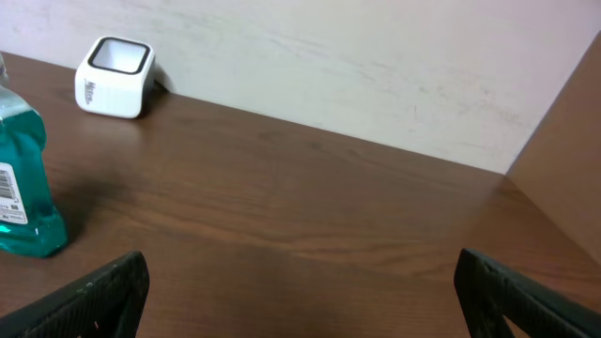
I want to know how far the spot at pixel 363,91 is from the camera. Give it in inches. 22.8 in
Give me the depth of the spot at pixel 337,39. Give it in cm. 53.2 cm
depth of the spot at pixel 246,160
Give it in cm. 45.4 cm
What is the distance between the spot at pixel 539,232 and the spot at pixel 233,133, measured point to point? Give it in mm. 538 mm
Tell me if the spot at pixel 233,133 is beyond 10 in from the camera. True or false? true
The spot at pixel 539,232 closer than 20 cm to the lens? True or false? false
